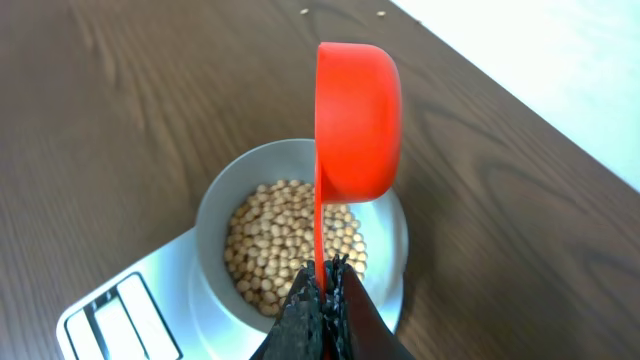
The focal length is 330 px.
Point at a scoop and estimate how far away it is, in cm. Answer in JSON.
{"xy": [358, 96], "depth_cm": 9.8}
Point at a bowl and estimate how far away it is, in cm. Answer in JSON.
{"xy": [278, 160], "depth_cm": 21.8}
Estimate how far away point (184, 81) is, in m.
0.34
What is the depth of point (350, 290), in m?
0.07
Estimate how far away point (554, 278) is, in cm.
26.8
